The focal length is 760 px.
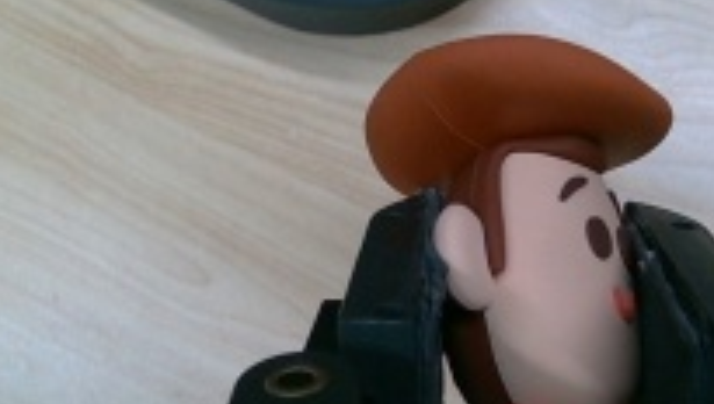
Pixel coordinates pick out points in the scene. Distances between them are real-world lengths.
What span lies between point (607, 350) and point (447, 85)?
4.4 cm

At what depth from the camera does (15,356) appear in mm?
285

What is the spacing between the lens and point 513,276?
0.092 metres

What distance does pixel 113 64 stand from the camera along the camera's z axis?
11.58 inches

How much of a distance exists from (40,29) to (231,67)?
72 mm

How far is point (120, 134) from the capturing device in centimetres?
29.1

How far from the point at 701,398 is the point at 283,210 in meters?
0.217

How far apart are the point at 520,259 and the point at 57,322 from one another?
232 mm

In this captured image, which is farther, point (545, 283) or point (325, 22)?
point (325, 22)

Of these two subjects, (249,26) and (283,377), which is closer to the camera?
(283,377)

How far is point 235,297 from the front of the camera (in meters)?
0.278

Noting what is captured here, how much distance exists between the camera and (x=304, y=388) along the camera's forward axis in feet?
0.245

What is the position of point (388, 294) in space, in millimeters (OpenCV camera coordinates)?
(4, 10, 82)

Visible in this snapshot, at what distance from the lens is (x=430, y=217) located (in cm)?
10.4

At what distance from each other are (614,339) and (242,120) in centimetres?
21.6

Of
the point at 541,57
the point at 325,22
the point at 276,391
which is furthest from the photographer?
the point at 325,22

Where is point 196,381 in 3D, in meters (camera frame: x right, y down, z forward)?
(-0.056, 0.064, 0.276)

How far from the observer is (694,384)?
0.072 metres

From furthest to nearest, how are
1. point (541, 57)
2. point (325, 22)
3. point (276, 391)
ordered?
1. point (325, 22)
2. point (541, 57)
3. point (276, 391)

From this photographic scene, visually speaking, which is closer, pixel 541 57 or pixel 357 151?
pixel 541 57

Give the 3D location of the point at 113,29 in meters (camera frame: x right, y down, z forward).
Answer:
(-0.088, -0.063, 0.296)

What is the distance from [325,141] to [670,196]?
12.7cm

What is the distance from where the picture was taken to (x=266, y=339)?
27.5 centimetres
